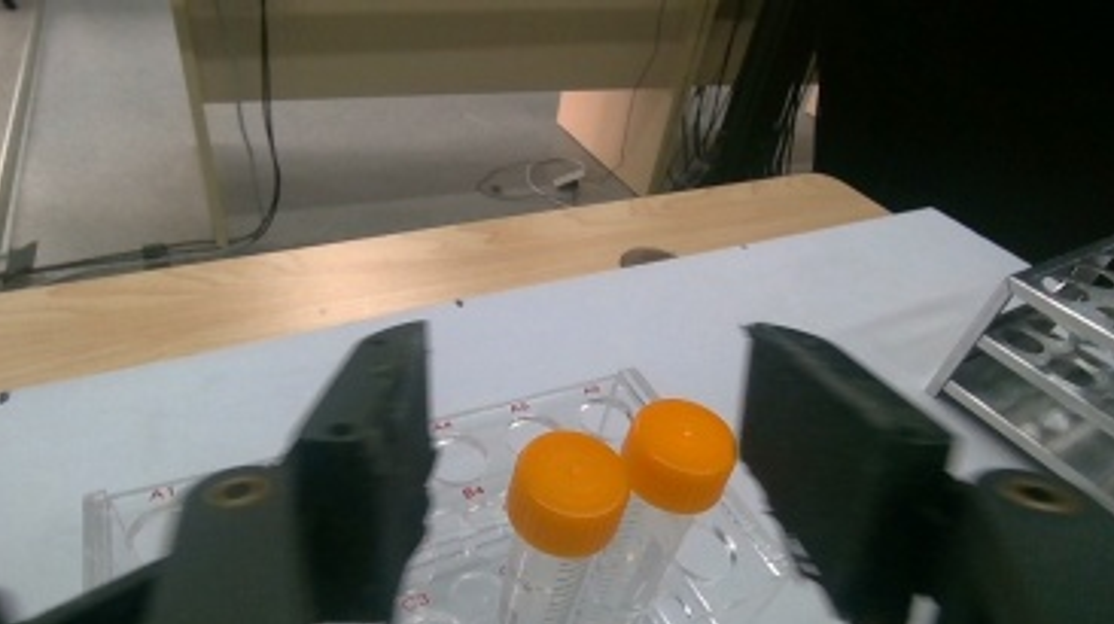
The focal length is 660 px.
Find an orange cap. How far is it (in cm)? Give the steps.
Pixel: (567, 494)
Edges: (548, 553), (587, 437)
Span in the image = √((587 − 548)² + (553 − 437)²) = 122 px
Physical span ≈ 2.1 cm
Depth = focal length × physical span ÷ span in the image = 660 × 2.1 ÷ 122 = 11.4 cm
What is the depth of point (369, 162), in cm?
189.3
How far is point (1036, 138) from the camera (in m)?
0.96
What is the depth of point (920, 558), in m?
0.08
